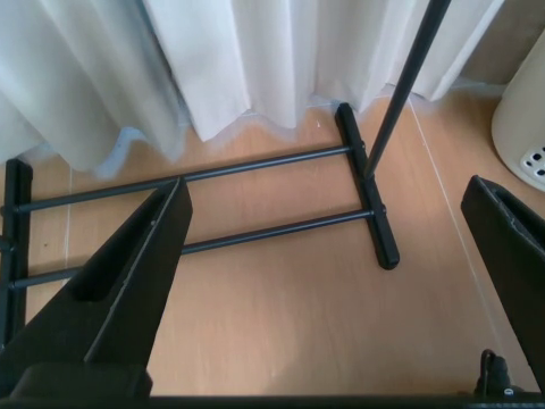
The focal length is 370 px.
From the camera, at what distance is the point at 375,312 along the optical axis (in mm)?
732

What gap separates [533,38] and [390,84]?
316 millimetres

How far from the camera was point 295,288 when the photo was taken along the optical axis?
75.9 cm

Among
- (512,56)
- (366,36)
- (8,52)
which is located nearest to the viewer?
(8,52)

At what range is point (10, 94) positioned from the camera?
62.6 cm

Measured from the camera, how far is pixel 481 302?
729 millimetres

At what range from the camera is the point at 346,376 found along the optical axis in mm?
691

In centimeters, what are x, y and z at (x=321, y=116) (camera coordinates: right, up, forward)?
(12.4, 21.9, 92.1)

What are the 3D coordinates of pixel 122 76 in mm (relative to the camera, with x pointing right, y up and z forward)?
(-254, 218, 656)

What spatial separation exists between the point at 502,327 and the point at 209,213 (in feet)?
2.129

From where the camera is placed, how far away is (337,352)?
708mm

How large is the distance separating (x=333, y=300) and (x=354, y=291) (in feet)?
0.158

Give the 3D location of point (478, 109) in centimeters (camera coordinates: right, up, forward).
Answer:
(52.9, 24.4, 91.5)

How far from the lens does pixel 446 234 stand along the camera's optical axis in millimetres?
787

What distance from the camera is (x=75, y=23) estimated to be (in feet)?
1.955

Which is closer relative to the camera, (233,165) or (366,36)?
(366,36)

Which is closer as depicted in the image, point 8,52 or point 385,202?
point 8,52

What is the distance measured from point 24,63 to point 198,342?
55.4 centimetres

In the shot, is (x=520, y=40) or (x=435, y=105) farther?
(x=435, y=105)

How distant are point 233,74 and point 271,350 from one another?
0.547 m

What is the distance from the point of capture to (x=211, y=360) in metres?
0.716

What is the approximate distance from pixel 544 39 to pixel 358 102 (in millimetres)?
374

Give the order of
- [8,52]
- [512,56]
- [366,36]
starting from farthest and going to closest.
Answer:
[512,56] > [366,36] > [8,52]
